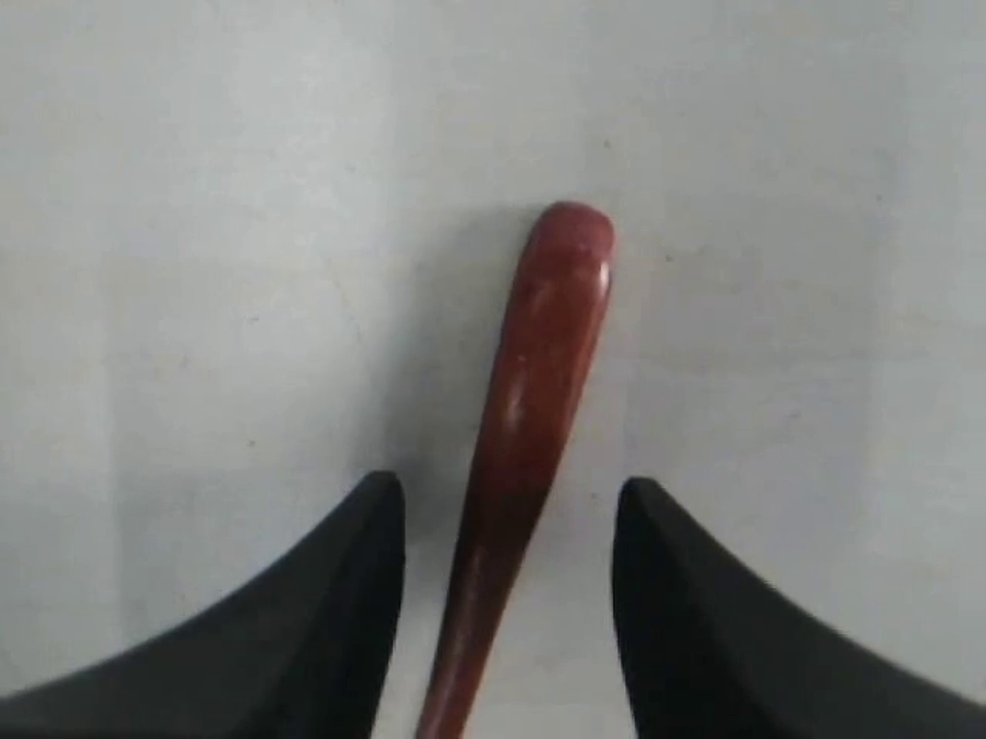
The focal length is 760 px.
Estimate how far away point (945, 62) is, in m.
0.123
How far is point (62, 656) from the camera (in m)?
0.141
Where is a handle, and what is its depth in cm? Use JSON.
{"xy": [560, 296], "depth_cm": 11.9}
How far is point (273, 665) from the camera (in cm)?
6.4
